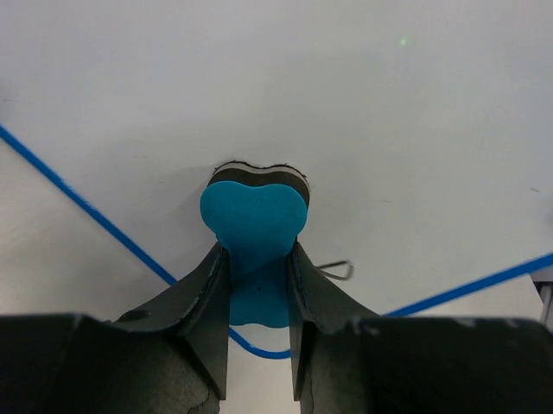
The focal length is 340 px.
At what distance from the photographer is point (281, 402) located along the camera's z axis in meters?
0.23

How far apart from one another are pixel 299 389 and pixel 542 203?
10.7 cm

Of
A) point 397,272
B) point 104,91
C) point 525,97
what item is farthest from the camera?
point 397,272

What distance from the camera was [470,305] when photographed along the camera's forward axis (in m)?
0.39

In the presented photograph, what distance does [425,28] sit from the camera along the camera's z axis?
10.5cm

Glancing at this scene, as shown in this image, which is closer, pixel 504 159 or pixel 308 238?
pixel 504 159

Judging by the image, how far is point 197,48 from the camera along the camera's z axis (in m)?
0.12

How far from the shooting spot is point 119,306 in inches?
7.11

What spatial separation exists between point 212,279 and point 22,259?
0.12 metres

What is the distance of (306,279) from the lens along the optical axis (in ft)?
0.34

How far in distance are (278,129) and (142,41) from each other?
0.06m

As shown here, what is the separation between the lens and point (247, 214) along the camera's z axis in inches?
4.83

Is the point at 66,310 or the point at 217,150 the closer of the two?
the point at 217,150

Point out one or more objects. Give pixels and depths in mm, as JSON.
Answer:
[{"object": "blue eraser", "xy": [255, 228], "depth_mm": 125}]

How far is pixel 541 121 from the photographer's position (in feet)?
0.35

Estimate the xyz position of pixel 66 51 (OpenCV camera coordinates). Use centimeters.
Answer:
(-7.8, -6.0, 12.6)

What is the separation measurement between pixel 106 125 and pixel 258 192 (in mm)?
73

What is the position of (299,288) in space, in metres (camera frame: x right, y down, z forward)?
(0.007, 0.022, 0.098)
